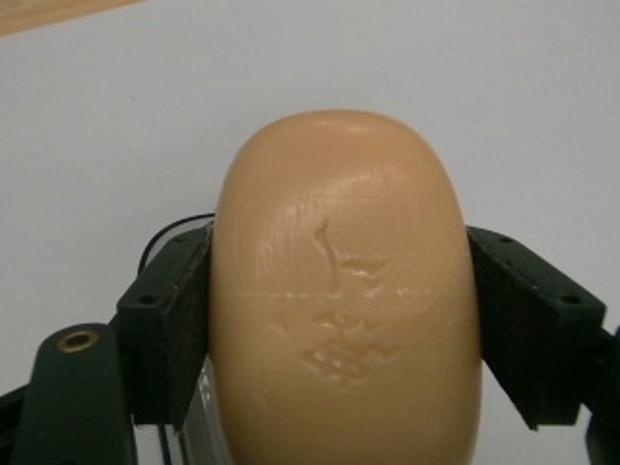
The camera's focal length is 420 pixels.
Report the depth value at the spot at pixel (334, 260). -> 77 millimetres.
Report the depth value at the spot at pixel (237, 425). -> 75 millimetres.
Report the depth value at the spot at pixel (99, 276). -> 205 millimetres.
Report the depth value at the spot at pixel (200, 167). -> 233 millimetres.
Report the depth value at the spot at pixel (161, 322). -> 65 millimetres.
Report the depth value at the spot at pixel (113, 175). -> 230 millimetres.
